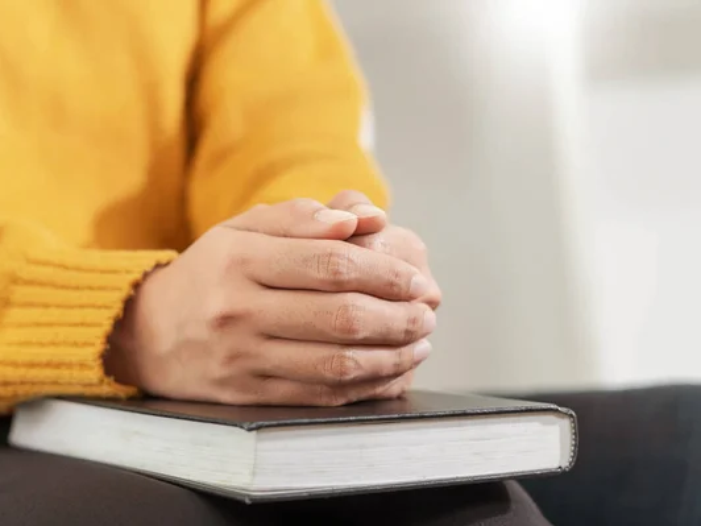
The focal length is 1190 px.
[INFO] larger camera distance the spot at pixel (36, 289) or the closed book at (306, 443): spot at pixel (36, 289)
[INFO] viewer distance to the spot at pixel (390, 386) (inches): 22
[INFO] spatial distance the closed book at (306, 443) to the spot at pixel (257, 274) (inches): 4
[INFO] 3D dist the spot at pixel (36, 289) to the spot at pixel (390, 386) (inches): 7
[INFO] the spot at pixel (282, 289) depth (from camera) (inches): 22
